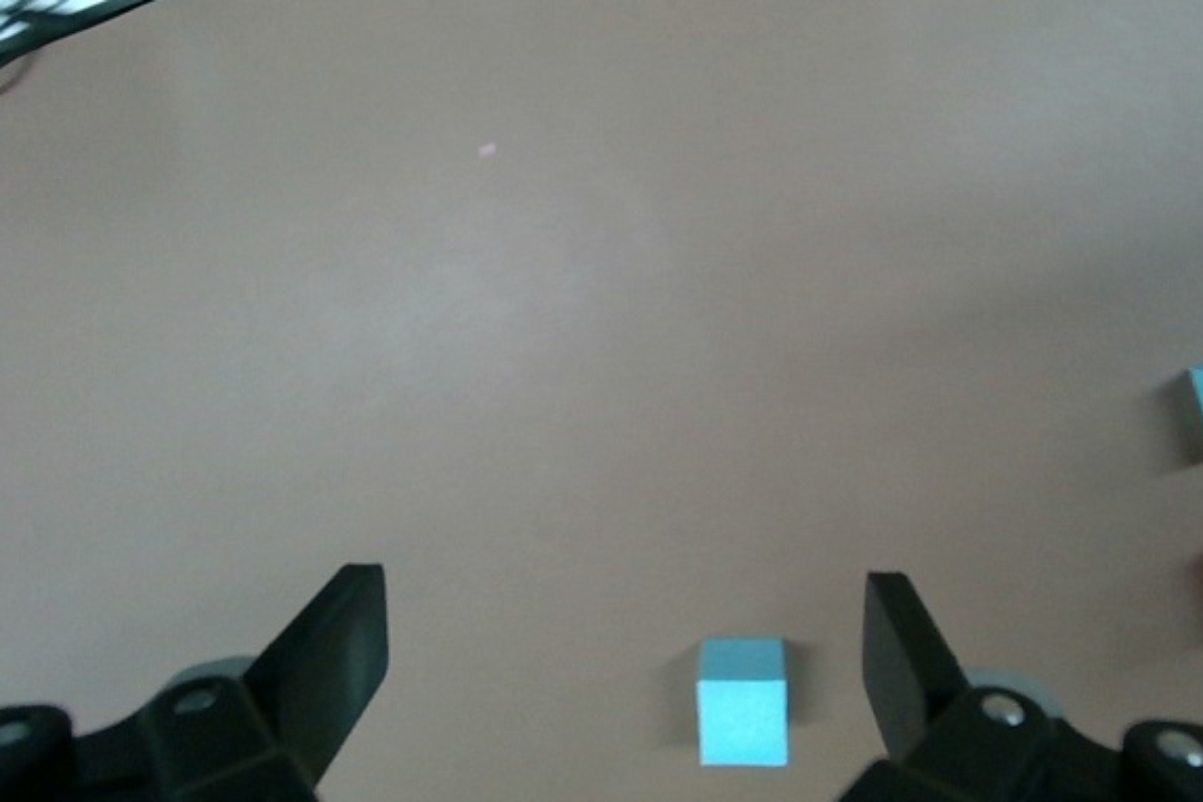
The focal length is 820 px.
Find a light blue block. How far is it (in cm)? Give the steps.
Pixel: (740, 687)
Endpoints: (698, 702), (786, 702)
Span in pixels = 786 - 698 = 88 px
Actual span ≈ 6.0 cm
Depth = focal length · actual span / span in pixels = 820 · 6.0 / 88 = 55.9 cm
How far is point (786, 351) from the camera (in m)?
0.590
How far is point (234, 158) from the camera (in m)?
0.610
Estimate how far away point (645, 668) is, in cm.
61.5
